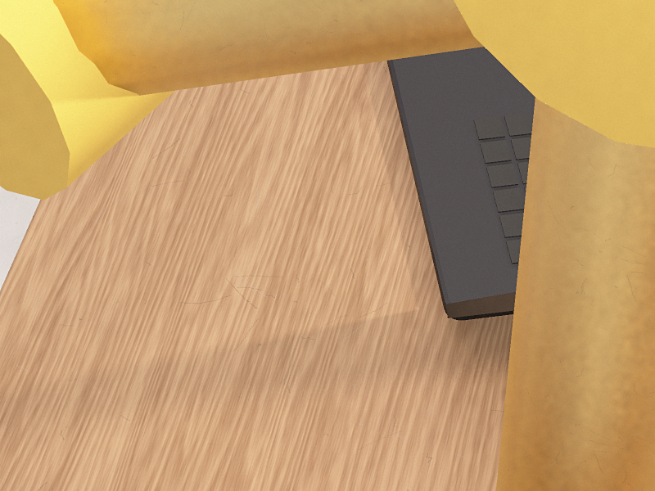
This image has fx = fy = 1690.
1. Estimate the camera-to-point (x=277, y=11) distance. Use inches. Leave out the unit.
19.4
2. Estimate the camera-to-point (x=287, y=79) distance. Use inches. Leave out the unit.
42.3
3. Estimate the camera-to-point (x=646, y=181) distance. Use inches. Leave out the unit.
17.9
